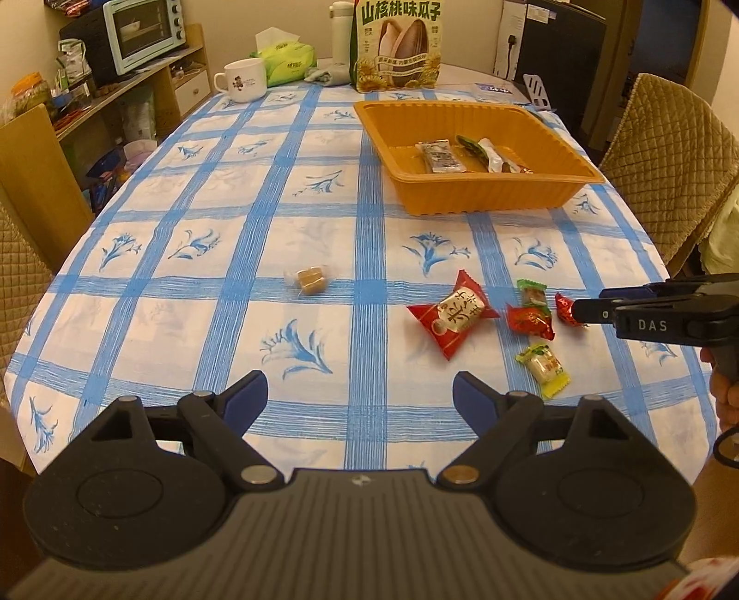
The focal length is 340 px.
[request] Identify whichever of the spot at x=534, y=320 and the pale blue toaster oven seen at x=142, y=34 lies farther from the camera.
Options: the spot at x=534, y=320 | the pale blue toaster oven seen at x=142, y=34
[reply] the pale blue toaster oven seen at x=142, y=34
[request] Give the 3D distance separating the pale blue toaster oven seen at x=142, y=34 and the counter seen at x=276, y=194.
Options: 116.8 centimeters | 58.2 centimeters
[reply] 116.8 centimeters
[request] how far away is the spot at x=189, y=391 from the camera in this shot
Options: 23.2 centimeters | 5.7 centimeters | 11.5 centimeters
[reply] 23.2 centimeters
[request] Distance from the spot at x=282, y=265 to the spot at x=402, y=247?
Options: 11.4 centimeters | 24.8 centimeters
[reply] 11.4 centimeters
